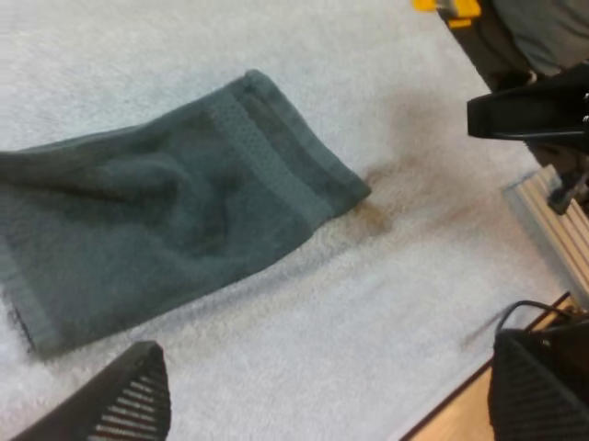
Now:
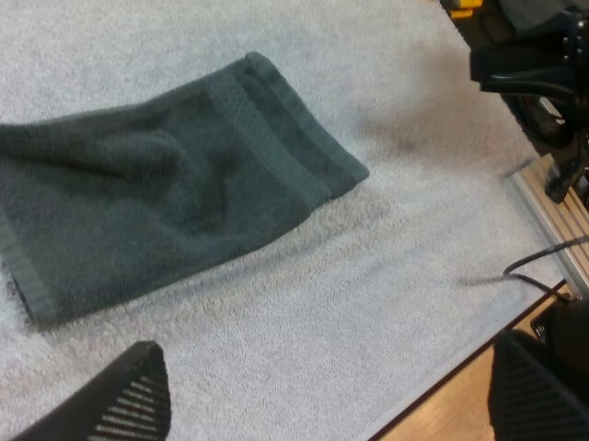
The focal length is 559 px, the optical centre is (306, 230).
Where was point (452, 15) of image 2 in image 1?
[450, 24]
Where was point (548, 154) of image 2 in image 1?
[550, 165]
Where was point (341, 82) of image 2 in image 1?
[342, 97]
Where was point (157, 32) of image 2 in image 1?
[156, 52]
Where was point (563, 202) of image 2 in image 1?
[566, 214]
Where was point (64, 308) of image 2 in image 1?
[67, 338]
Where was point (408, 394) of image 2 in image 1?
[414, 414]
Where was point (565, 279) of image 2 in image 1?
[568, 291]
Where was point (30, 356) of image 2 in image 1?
[33, 387]
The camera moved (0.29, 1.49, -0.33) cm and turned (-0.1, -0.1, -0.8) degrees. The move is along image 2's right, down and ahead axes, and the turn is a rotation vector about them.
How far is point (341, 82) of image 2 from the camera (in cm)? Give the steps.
Same point in image 1: (342, 97)
Lens distortion: small
With the camera's turn undone = (342, 97) rotated by (0.1, 0.1, 0.8) degrees = (345, 96)
Shift in y = 96 − 82 = 14 px
Pixels from centre = 96 − 230 = -134 px
Depth = (focal length × move down − pixels from centre × move ahead) ÷ shift = (559 × 1.49 − (-134) × (-0.33)) ÷ 14 = (832.91 − 44.22) ÷ 14 = 788.69 ÷ 14 = 56.3 cm
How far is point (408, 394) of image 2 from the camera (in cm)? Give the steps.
Same point in image 1: (414, 414)
Lens distortion: small
With the camera's turn undone = (414, 414) rotated by (0.1, 0.1, 0.8) degrees = (412, 414)
Shift in y = 414 − 394 = 20 px
Pixels from centre = 414 − 230 = 184 px
Depth = (focal length × move down − pixels from centre × move ahead) ÷ shift = (559 × 1.49 − 184 × (-0.33)) ÷ 20 = (832.91 − (-60.72)) ÷ 20 = 893.63 ÷ 20 = 44.7 cm
